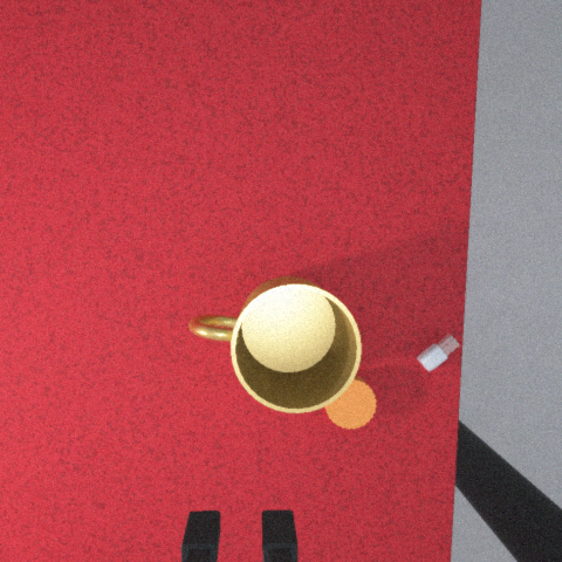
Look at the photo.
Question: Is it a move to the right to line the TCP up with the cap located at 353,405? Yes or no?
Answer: yes

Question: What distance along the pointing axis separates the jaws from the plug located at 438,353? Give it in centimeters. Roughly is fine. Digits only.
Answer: 26

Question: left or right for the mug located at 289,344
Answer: right

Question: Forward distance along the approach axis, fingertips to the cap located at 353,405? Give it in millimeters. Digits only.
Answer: 251

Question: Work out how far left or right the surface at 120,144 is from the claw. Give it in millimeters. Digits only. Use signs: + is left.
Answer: 115

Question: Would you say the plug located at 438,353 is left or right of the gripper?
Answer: right

